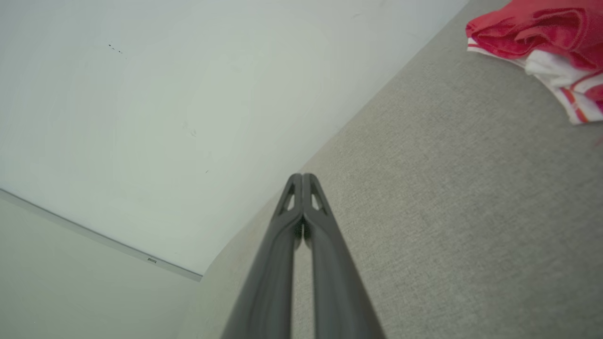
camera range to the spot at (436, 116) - 0.247 m
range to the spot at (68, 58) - 0.555 m
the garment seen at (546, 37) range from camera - 0.144 m
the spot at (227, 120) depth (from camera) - 0.643 m
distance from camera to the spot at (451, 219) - 0.176 m
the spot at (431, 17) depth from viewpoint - 0.484 m
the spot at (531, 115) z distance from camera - 0.168 m
